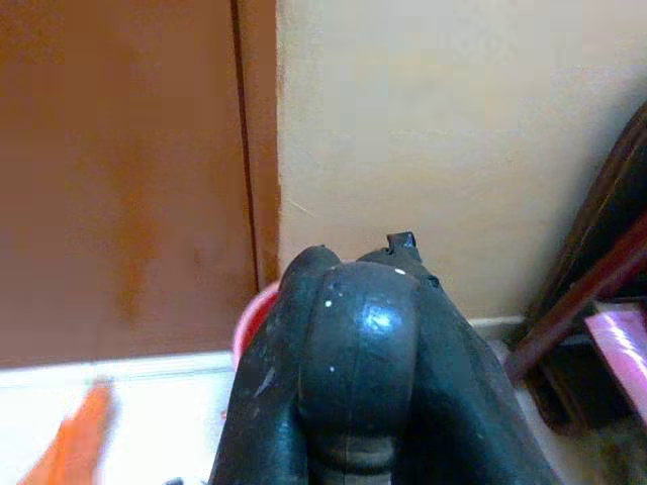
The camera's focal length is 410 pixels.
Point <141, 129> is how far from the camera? 45.6cm.
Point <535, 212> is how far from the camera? 61.7cm.
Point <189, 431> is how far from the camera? 74.1cm.
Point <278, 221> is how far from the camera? 57.8cm.
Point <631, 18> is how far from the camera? 41.9cm.
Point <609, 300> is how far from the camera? 56.9cm.
